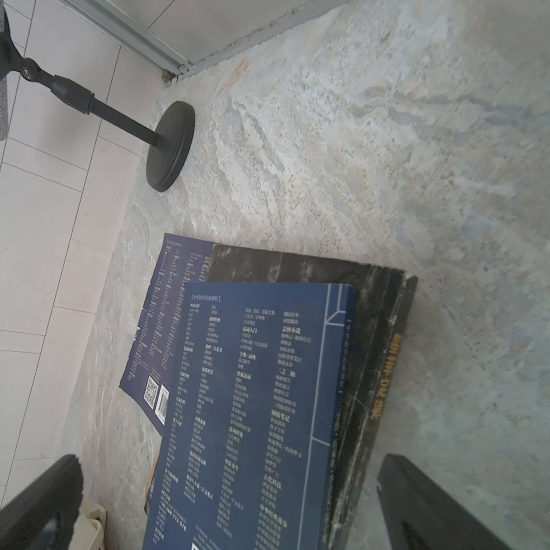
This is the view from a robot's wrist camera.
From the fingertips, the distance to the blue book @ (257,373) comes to 7.6 centimeters.
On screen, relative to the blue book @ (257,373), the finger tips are lower.
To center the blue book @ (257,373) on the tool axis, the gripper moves 1.2 centimeters to the right and 2.8 centimeters down.
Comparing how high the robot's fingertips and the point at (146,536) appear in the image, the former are higher.
